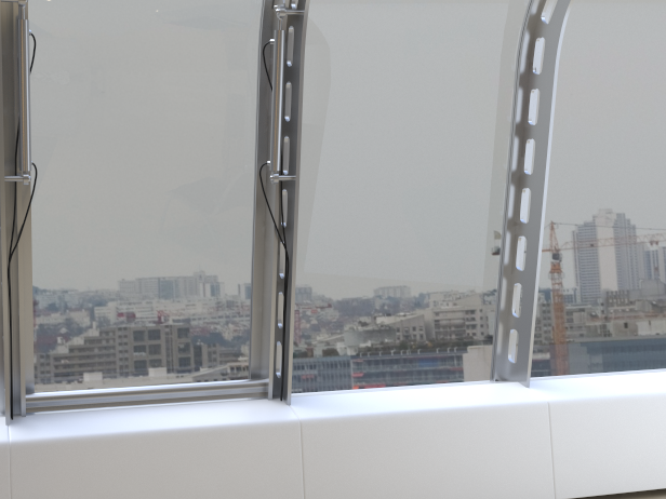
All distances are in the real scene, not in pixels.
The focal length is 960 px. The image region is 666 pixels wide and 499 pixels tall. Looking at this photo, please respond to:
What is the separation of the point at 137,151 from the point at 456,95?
1.92 metres

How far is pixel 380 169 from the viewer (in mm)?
5685

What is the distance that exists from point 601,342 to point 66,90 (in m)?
3.79

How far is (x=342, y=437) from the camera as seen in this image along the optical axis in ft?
17.4

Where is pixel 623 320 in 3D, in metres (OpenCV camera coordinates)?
(1.91, 0.47, 6.49)

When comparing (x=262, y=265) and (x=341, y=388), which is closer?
(x=262, y=265)

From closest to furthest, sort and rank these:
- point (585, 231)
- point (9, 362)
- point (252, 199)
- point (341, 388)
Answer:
1. point (9, 362)
2. point (252, 199)
3. point (341, 388)
4. point (585, 231)

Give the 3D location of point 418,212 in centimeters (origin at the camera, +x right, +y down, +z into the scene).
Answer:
(51, -22, 583)

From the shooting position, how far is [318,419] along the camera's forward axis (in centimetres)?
527

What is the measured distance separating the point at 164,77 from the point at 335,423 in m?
2.12

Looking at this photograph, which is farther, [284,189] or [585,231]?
[585,231]

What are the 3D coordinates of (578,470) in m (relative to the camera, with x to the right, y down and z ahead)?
(1.45, 1.31, 5.79)

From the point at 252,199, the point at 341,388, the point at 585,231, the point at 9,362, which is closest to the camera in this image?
the point at 9,362

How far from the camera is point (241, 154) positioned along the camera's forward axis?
17.6ft

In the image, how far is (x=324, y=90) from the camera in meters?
5.48

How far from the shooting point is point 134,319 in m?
5.35

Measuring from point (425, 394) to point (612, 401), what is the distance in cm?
115

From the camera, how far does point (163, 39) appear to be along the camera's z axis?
16.7 feet

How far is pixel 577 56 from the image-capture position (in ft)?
19.6

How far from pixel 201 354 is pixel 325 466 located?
37.9 inches

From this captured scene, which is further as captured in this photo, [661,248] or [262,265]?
[661,248]

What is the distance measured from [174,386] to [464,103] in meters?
2.38

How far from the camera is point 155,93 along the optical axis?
5.15 metres
